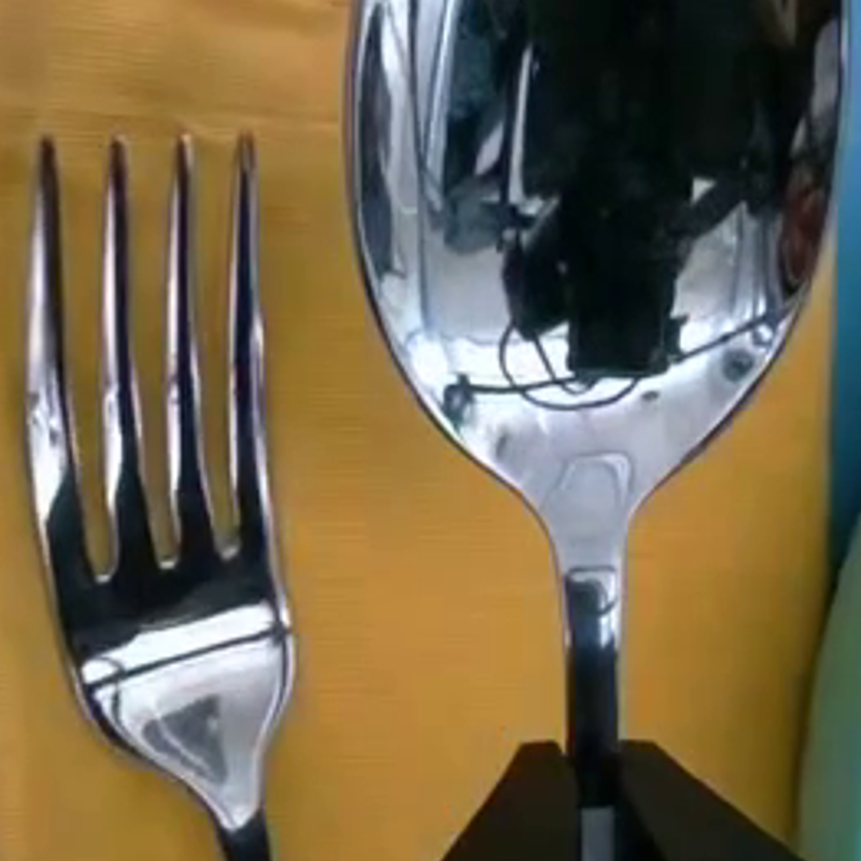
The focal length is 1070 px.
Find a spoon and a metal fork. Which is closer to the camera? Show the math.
Spoon: at (589, 126), depth ≈ 8.5 cm
Metal fork: at (175, 619), depth ≈ 11.5 cm
Compare the depths: 8.5 < 11.5
Closer: spoon
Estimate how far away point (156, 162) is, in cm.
11.2
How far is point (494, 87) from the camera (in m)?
0.084
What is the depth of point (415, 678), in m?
0.132
